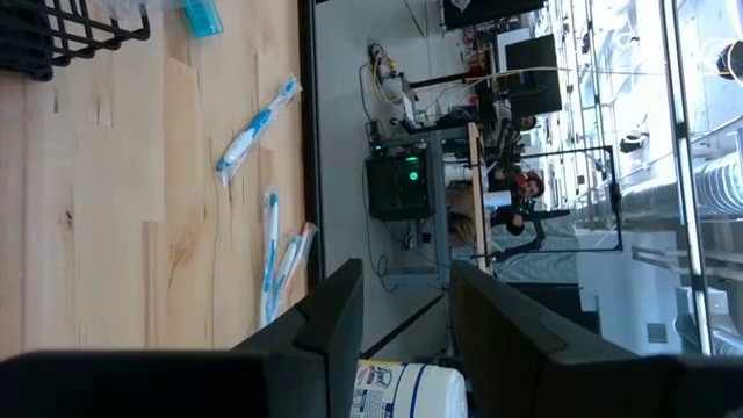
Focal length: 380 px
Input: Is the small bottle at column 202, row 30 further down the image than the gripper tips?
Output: No.
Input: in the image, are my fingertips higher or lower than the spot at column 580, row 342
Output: In the image, the fingertips appear higher than the spot at column 580, row 342.
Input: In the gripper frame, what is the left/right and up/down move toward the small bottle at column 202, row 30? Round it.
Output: You'd move 17 centimetres left and 9 centimetres up.
